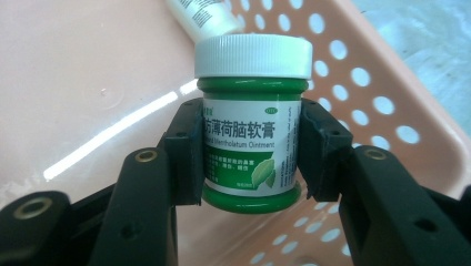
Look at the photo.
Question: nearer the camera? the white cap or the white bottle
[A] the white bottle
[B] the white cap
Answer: [B]

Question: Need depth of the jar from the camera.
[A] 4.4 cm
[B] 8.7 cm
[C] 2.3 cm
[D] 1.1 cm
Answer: [B]

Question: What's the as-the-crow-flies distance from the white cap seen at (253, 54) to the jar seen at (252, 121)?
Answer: 2.3 cm

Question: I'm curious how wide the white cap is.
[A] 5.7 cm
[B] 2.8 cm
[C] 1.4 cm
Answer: [C]

